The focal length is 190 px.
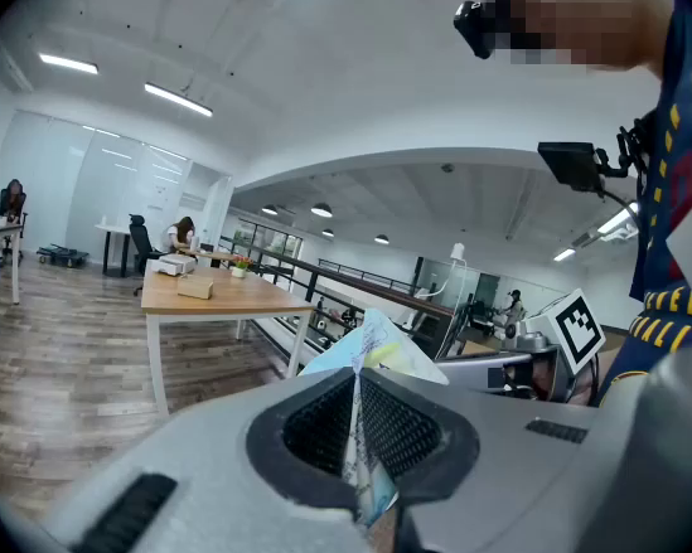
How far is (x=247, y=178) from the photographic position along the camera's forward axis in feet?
11.364

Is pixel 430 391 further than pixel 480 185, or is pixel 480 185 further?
pixel 480 185

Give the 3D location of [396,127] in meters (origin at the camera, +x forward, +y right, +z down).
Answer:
(1.486, 0.466, -1.412)

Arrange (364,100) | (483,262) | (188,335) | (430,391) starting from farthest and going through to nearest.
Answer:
(483,262) → (364,100) → (188,335) → (430,391)

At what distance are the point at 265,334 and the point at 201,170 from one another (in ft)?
12.391

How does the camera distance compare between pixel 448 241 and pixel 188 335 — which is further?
pixel 448 241

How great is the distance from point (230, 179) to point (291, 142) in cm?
207.8

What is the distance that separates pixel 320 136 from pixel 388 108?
95.2 centimetres

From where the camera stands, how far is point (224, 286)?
3.739 feet

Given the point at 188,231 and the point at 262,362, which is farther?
the point at 188,231

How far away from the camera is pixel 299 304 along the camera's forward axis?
128.8 centimetres

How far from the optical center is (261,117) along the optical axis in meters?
2.963

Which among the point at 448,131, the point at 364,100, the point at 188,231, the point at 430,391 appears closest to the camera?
the point at 430,391

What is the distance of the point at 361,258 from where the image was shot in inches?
289.57

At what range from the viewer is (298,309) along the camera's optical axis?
1220 mm

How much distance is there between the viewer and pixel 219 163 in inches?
131.57

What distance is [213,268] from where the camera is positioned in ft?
4.950

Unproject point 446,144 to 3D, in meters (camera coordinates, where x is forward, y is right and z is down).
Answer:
(1.199, 0.785, -1.046)

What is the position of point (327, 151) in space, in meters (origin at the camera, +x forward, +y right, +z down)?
(2.011, -0.233, -1.482)

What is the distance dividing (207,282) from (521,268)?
7714 millimetres

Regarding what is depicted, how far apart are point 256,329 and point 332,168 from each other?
7.239 feet

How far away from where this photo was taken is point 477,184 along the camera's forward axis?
3.368 m

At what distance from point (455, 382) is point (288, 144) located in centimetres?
349.1
